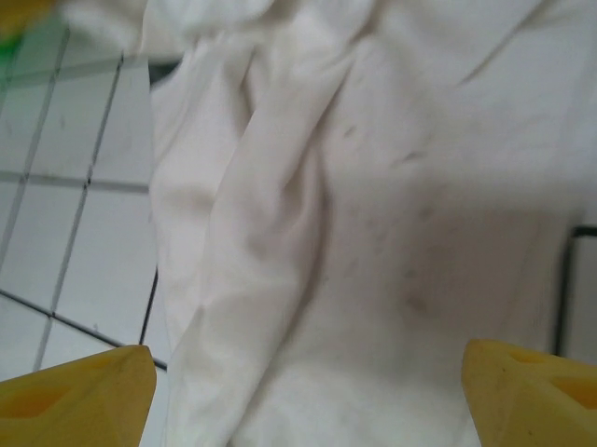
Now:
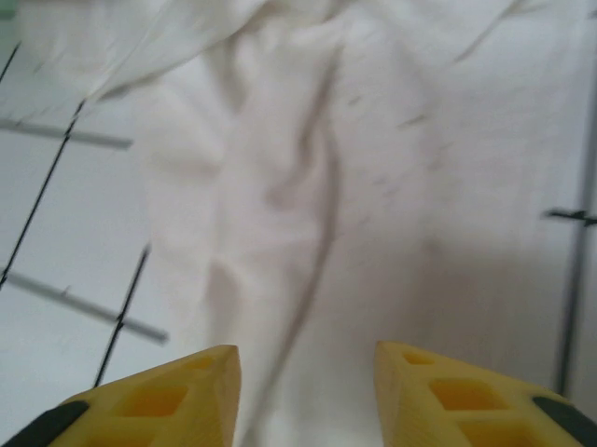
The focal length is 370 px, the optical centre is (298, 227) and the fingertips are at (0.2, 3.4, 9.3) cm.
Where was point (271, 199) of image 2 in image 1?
[254, 248]
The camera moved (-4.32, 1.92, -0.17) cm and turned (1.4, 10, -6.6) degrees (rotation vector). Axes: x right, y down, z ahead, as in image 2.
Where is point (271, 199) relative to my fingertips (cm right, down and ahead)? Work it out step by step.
Match in image 1: (254, 248)
Lens distortion: small
Corrected for the turn = (254, 248) rotated by (-1.4, -10, 6.6) degrees = (184, 249)
Parallax in x = 184 - 271 = -87 px
Pixels from centre = 184 - 298 = -114 px
Depth = (focal length · move right - pixels from centre · move ahead) / parallax = (370 · (-4.32) - (-114) · (-0.17)) / (-87) = (-1598.4 - 19.38) / (-87) = -1617.78 / (-87) = 18.6 cm
Right of the camera = (x - centre x) · depth / focal length = (271 - 298) · 18.6 / 370 = -1.4 cm
Down from the camera = (y - centre y) · depth / focal length = (199 - 227) · 18.6 / 370 = -1.4 cm
From the fingertips = (right, down, depth) - fingertips = (-1.4, -1.4, 18.6) - (0.2, 3.4, 9.3) = (-1.6, -4.8, 9.3) cm
Is that point where the fingertips would close? no
